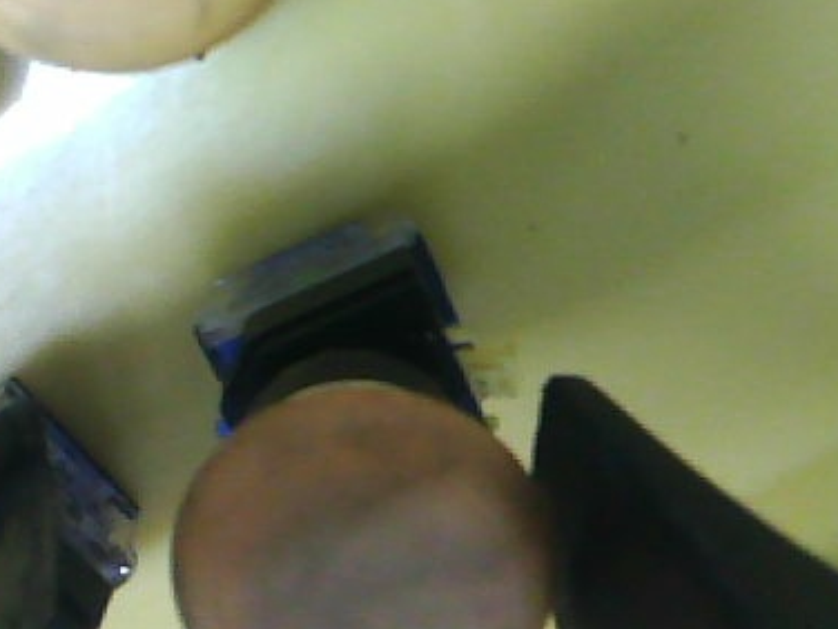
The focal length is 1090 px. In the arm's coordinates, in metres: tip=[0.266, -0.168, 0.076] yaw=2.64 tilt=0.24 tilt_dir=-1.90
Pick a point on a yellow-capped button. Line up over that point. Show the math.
Yellow-capped button: at (357, 549)
Where the gripper would land: (309, 478)
Offset right in the picture ≈ 0.005 m
Offset up in the picture ≈ -0.001 m
Picture right, in the arm's axes = (cos(yaw), sin(yaw)) = (cos(2.64), sin(2.64)) = (-0.877, 0.481)
Picture up, in the arm's axes = (-sin(yaw), cos(yaw)) = (-0.481, -0.877)
Move = offset right × picture right + offset up × picture up = 0.005 × (-0.877, 0.481) + (-0.001) × (-0.481, -0.877) = (-0.004, 0.003) m
New position = tip + move = (0.266, -0.168) + (-0.004, 0.003) = (0.262, -0.165) m
Length of the move = √((-0.004)² + 0.003²) = 0.005 m
Lined up before the move (within 0.02 m)? 0.005 < 0.02, so yes
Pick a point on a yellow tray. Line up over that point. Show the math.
Yellow tray: at (736, 3)
Where the gripper would land: (309, 478)
Offset right in the picture ≈ 0.064 m
Offset up in the picture ≈ 0.049 m
Picture right, in the arm's axes = (cos(yaw), sin(yaw)) = (cos(2.64), sin(2.64)) = (-0.877, 0.481)
Picture up, in the arm's axes = (-sin(yaw), cos(yaw)) = (-0.481, -0.877)
Move = offset right × picture right + offset up × picture up = 0.064 × (-0.877, 0.481) + 0.049 × (-0.481, -0.877) = (-0.080, -0.012) m
New position = tip + move = (0.266, -0.168) + (-0.080, -0.012) = (0.186, -0.180) m
Length of the move = √((-0.080)² + (-0.012)²) = 0.081 m
Lined up before the move (within 0.02 m)? 0.081 ≥ 0.02, so no
